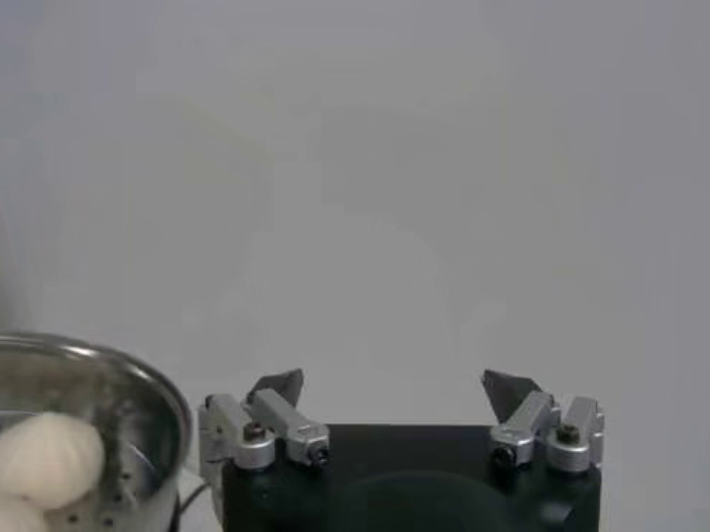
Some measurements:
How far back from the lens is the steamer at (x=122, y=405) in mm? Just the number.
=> 385
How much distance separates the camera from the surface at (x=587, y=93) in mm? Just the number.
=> 373
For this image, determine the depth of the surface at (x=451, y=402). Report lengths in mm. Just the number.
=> 436
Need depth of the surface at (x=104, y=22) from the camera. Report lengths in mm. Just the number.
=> 718
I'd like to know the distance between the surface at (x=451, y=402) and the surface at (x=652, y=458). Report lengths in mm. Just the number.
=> 163
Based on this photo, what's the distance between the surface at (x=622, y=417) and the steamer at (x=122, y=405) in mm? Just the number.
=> 397
